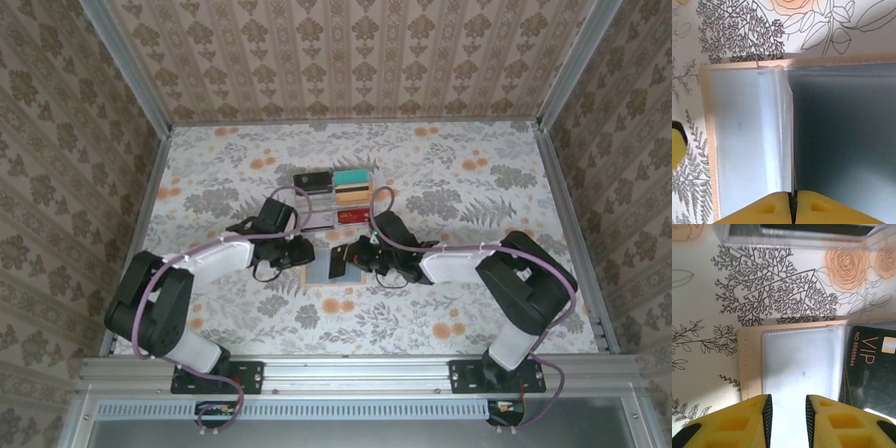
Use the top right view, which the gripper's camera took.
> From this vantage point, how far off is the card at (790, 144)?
~5.5 in.
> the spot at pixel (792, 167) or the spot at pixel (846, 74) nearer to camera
The spot at pixel (846, 74).
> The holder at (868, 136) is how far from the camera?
~4.4 in.
